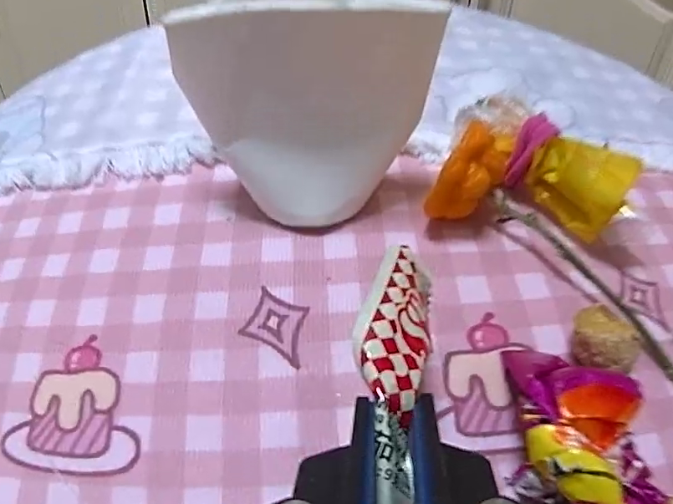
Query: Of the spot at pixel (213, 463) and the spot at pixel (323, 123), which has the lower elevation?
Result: The spot at pixel (213, 463).
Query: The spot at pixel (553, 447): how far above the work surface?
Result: Approximately 30 mm.
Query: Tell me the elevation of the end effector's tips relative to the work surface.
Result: Approximately 26 mm.
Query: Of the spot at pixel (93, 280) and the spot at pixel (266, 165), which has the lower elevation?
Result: The spot at pixel (93, 280).
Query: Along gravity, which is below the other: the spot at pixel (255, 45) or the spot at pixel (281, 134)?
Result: The spot at pixel (281, 134).
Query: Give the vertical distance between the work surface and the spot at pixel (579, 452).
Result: Approximately 32 mm.
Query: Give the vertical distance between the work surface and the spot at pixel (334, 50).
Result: Approximately 69 mm.
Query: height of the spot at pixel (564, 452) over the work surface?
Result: Approximately 31 mm.
